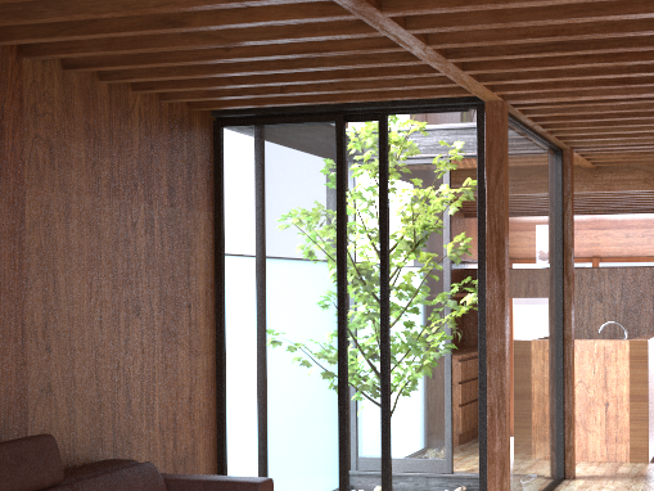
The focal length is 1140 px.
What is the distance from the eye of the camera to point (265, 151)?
20.9ft

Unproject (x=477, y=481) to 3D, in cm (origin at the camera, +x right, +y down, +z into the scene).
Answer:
(106, 167, 796)

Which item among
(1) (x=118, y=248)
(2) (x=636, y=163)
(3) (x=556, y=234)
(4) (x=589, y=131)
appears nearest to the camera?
(1) (x=118, y=248)

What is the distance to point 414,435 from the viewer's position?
8.16 metres

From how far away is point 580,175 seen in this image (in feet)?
29.6

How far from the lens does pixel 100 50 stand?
4806 mm

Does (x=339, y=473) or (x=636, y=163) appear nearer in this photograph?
(x=339, y=473)

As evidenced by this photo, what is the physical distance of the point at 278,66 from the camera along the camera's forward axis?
5131 millimetres

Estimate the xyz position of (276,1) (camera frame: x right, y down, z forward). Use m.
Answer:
(-0.16, -0.82, 3.94)

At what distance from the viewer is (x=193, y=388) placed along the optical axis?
6.19 metres

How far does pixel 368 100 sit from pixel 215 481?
2.07 meters

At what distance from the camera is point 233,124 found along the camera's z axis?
6450mm

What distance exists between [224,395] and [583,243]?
5688mm

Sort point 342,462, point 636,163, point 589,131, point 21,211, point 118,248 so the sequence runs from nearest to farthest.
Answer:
point 21,211 → point 118,248 → point 342,462 → point 589,131 → point 636,163

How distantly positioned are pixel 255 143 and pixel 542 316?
7.16 ft

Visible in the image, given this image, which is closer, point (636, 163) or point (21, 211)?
point (21, 211)

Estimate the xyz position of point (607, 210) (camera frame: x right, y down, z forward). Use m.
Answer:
(2.73, -0.35, 10.96)

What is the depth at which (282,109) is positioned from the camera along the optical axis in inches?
249

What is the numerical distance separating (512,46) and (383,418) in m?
2.27

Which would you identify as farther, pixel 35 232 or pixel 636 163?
pixel 636 163

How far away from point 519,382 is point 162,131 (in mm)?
2431

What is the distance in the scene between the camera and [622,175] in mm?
8899

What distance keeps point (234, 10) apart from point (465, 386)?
6.00 meters
